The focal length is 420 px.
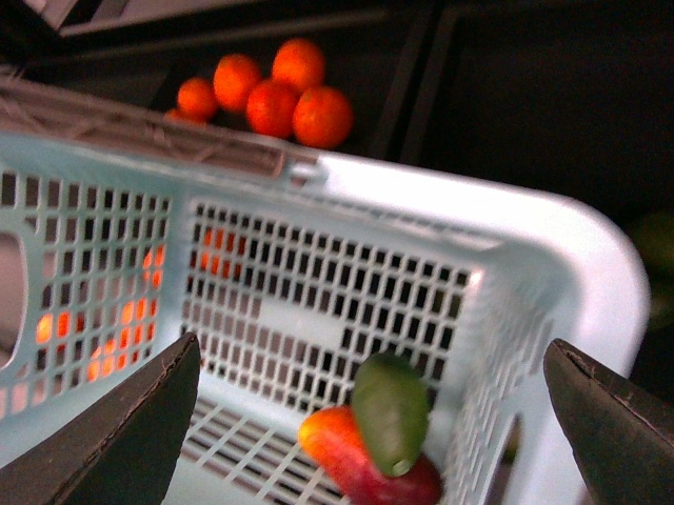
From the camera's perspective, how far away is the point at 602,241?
140mm

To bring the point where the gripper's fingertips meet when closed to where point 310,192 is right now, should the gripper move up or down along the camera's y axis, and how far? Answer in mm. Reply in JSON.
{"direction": "up", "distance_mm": 49}

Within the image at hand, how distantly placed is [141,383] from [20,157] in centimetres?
27.2

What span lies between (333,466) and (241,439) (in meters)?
0.10

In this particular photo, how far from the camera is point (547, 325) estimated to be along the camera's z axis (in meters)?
0.17

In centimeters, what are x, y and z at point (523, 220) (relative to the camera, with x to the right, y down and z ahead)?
(6.6, -1.3, 14.7)

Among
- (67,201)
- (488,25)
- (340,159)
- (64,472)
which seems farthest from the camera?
(488,25)

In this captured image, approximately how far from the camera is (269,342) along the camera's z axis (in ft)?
1.35

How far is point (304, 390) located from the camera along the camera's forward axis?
403mm

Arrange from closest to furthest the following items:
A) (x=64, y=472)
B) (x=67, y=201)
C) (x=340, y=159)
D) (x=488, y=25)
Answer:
(x=64, y=472), (x=340, y=159), (x=67, y=201), (x=488, y=25)

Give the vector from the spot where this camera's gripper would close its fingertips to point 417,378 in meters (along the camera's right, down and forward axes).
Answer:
(0.056, 0.074, 0.232)

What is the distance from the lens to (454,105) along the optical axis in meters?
0.64

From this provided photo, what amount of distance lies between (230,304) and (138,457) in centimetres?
35.6

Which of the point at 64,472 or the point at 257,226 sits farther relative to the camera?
the point at 257,226

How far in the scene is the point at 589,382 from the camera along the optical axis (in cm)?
8.3

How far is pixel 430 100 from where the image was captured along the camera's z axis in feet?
1.96

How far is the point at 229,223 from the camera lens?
1.331 ft

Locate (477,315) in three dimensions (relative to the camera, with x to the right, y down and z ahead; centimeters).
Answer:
(11.5, 4.7, 34.5)

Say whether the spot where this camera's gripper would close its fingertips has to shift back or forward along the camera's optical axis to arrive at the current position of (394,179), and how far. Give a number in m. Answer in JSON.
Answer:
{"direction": "forward", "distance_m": 0.059}

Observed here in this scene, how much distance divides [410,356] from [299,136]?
374 millimetres

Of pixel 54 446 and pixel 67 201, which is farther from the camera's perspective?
pixel 67 201

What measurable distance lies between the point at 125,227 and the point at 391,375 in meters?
0.26

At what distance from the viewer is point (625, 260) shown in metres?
0.14

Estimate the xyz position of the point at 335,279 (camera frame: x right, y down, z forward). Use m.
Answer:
(-0.002, 0.020, 0.386)

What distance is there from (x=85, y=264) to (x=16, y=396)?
111 millimetres

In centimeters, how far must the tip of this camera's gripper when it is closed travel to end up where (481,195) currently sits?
8.1
